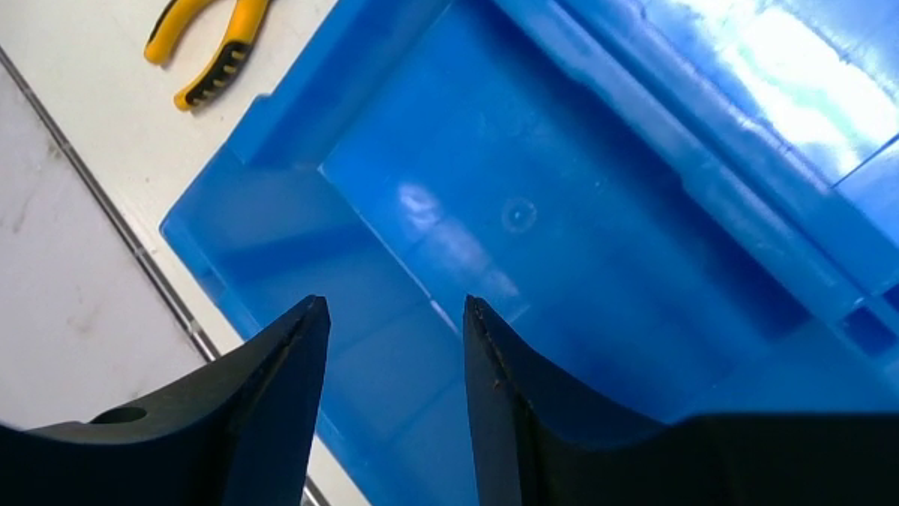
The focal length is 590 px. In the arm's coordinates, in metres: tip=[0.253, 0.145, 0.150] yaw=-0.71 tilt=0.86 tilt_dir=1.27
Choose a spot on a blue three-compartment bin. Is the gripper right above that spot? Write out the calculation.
Blue three-compartment bin: pixel (686, 125)
Going straight down, the gripper lands at: (530, 250)
Gap right in the picture ≈ 0.065 m
Gap up in the picture ≈ 0.048 m
Picture right, in the arm's axes = (cos(yaw), sin(yaw)) = (cos(-0.71), sin(-0.71)) = (0.758, -0.652)
Picture up, in the arm's axes = (-sin(yaw), cos(yaw)) = (0.652, 0.758)
Move = gap right · picture right + gap up · picture up = 0.065 · (0.758, -0.652) + 0.048 · (0.652, 0.758) = (0.081, -0.006) m
Goal = tip + move = (0.253, 0.145) + (0.081, -0.006) = (0.334, 0.139) m
Distance to move = √(0.081² + (-0.006)²) = 0.081 m
Lined up (within 0.02 m)? 0.081 ≥ 0.02, so no
